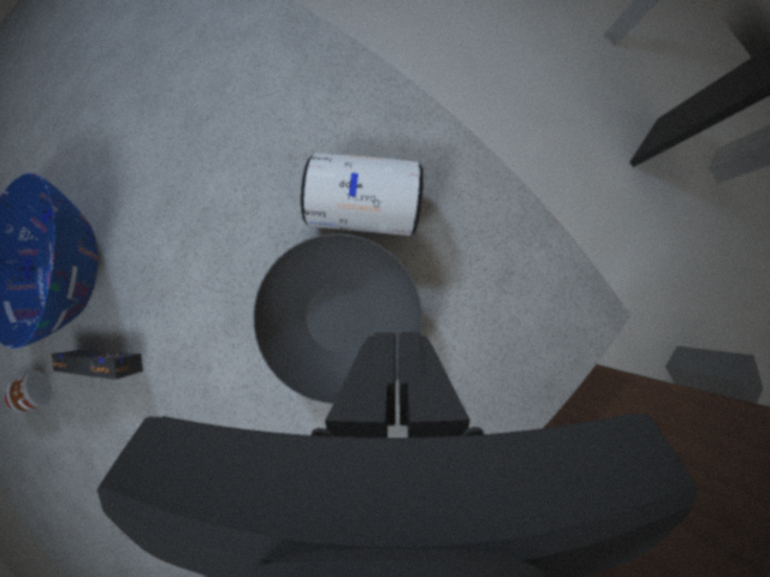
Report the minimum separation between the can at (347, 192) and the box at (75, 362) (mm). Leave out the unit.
266
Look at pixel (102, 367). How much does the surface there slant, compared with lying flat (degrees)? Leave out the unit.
0
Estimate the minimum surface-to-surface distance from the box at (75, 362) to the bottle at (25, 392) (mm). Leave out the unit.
95
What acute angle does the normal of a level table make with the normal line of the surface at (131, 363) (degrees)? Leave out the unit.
90
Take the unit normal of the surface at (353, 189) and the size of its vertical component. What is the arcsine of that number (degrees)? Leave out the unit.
77
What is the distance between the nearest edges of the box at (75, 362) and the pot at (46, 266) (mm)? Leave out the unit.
22
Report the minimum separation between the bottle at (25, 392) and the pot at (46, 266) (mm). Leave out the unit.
72
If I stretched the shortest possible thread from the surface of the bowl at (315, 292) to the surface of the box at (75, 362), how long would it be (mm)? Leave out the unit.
182
